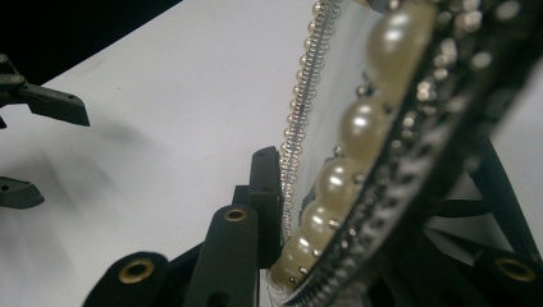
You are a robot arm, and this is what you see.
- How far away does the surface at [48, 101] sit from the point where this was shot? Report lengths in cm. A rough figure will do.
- around 20 cm
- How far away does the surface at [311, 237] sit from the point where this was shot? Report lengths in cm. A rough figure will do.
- around 8 cm
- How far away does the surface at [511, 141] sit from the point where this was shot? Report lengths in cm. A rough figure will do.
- around 15 cm
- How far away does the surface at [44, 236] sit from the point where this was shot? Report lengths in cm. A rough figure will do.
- around 20 cm
